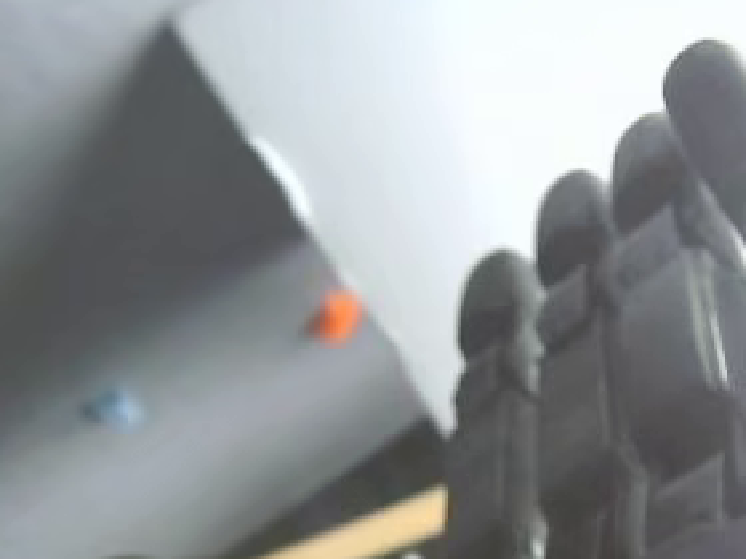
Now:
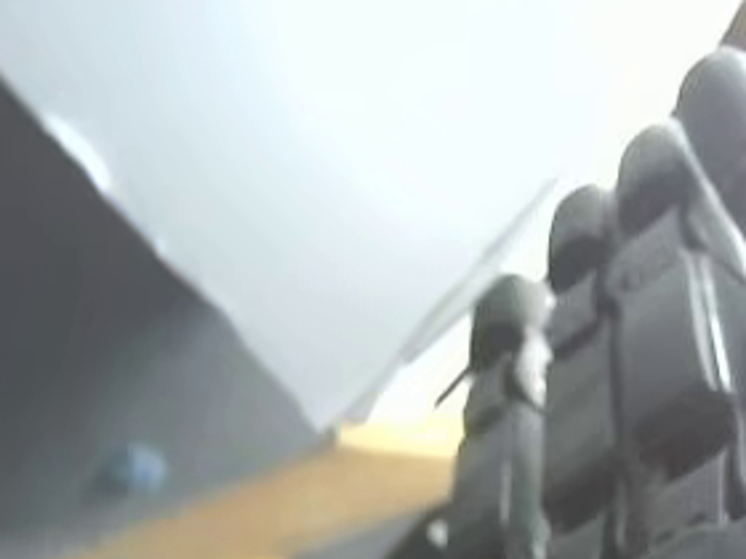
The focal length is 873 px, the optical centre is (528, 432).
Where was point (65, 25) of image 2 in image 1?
[290, 62]
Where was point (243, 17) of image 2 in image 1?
[463, 114]
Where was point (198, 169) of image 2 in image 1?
[396, 227]
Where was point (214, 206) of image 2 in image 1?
[404, 263]
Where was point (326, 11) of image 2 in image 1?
[537, 134]
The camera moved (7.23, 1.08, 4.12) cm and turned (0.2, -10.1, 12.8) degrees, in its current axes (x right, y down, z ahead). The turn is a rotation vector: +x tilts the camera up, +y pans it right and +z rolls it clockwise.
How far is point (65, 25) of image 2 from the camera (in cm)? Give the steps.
Same point in image 1: (290, 62)
Lens distortion: small
Corrected for the turn = (290, 62) rotated by (-0.2, 10.1, -12.8) degrees = (377, 123)
Parallax in x = 377 - 65 = 312 px
Pixels from centre = 377 - 528 = -151 px
Depth = (focal length * move right - pixels from centre * move ahead) / parallax = (873 * 7.23 - (-151) * 4.12) / 312 = (6311.79 - (-622.12)) / 312 = 6933.91 / 312 = 22.2 cm
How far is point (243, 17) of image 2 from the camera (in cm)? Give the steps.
Same point in image 1: (463, 114)
Lens distortion: small
Corrected for the turn = (463, 114) rotated by (-0.2, 10.1, -12.8) degrees = (548, 124)
Parallax in x = 548 - 243 = 305 px
Pixels from centre = 548 - 528 = 20 px
Depth = (focal length * move right - pixels from centre * move ahead) / parallax = (873 * 7.23 - 20 * 4.12) / 305 = (6311.79 - 82.4) / 305 = 6229.39 / 305 = 20.4 cm
